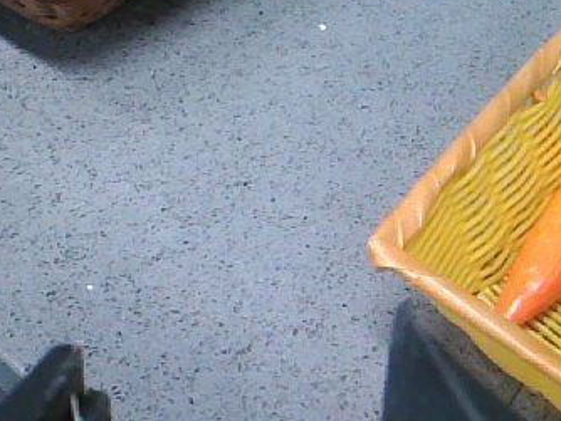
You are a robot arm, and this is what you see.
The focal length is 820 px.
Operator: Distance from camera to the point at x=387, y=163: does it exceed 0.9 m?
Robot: No.
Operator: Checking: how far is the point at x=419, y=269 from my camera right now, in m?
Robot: 0.319
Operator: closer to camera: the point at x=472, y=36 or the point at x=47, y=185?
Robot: point at x=47, y=185
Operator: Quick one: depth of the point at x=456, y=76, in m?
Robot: 0.506
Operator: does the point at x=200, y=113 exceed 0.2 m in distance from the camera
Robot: Yes.
